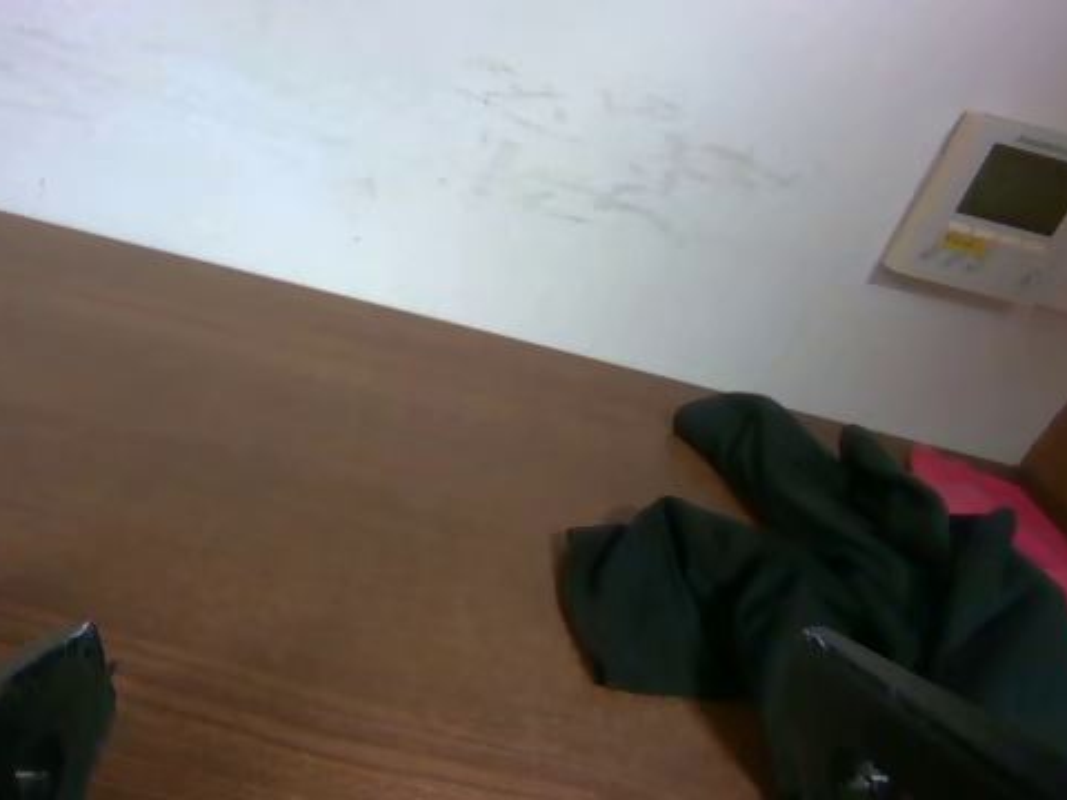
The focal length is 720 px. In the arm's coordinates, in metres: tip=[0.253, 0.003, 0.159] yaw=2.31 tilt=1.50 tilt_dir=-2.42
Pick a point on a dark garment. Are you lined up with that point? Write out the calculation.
Dark garment: at (696, 587)
Spot straight below the gripper: below the image
Offset right in the image ≈ 0.167 m
Offset up in the image ≈ 0.209 m
Image right, in the arm's axes = (cos(yaw), sin(yaw)) = (cos(2.31), sin(2.31)) = (-0.674, 0.739)
Image up, in the arm's axes = (-sin(yaw), cos(yaw)) = (-0.739, -0.674)
Move = offset right × image right + offset up × image up = 0.167 × (-0.674, 0.739) + 0.209 × (-0.739, -0.674) = (-0.267, -0.017) m
Target = tip + move = (0.253, 0.003) + (-0.267, -0.017) = (-0.014, -0.014) m
Length of the move = √((-0.267)² + (-0.017)²) = 0.268 m
Lined up (within 0.02 m)? 0.268 ≥ 0.02, so no
